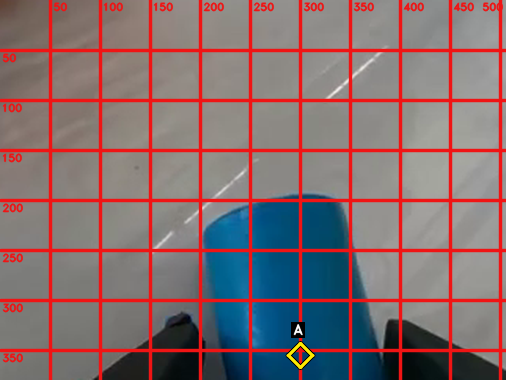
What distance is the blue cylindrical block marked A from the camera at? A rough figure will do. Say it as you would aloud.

Nine centimetres.

